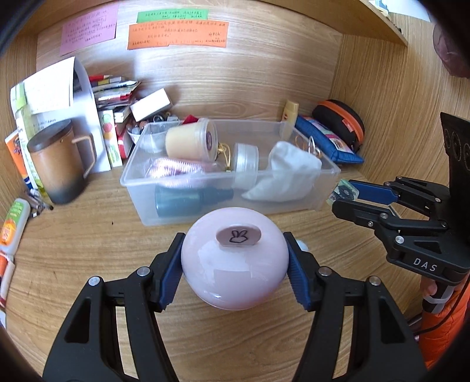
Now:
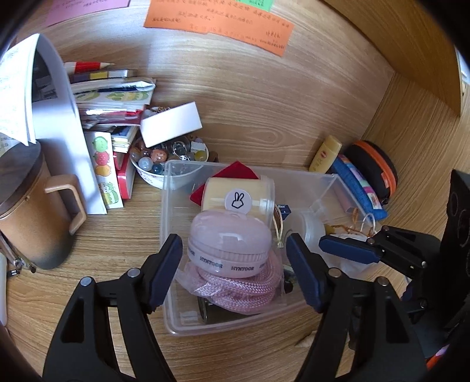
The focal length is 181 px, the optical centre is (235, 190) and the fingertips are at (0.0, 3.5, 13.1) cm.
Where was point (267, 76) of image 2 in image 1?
[217, 64]
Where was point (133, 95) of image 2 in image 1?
[125, 88]
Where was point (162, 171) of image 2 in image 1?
[144, 131]
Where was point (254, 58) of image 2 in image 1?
[205, 53]
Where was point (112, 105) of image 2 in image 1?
[113, 93]
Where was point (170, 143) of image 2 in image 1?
[152, 117]
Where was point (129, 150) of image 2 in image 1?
[126, 125]
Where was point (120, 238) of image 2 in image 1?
[118, 180]
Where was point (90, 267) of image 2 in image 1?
[94, 198]
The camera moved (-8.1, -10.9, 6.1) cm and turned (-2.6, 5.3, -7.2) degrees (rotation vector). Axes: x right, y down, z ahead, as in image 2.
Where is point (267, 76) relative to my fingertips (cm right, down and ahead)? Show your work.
Same point in image 1: (217, 64)
Lens distortion: too large to triangulate
Depth by eye ≈ 24.0 cm
Right of the camera ≈ 5.1 cm
Down from the camera ≈ -17.8 cm
From the fingertips = (right, down, depth) - fingertips = (5.1, -17.8, 24.0) - (0.0, 3.5, 13.1) = (5.1, -21.3, 10.9) cm
Between the fingers? no
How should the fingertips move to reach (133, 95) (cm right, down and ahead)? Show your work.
Same point in image 1: (125, 88)
Lens distortion: too large to triangulate
Depth by eye ≈ 13.9 cm
Right of the camera ≈ -9.9 cm
Down from the camera ≈ -9.3 cm
From the fingertips = (right, down, depth) - fingertips = (-9.9, -9.3, 13.9) - (0.0, 3.5, 13.1) = (-9.9, -12.8, 0.8) cm
Between the fingers? no
